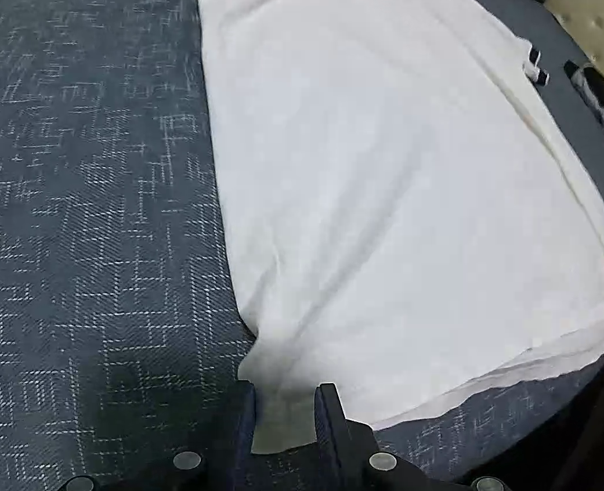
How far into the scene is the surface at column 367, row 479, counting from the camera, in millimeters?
67 mm

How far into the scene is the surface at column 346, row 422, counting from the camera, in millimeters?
89 mm

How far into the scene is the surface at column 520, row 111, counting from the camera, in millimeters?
329 mm

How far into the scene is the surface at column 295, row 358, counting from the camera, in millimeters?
136 mm

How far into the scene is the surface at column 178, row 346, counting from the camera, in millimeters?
122 mm

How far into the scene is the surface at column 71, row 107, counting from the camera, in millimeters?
144 mm

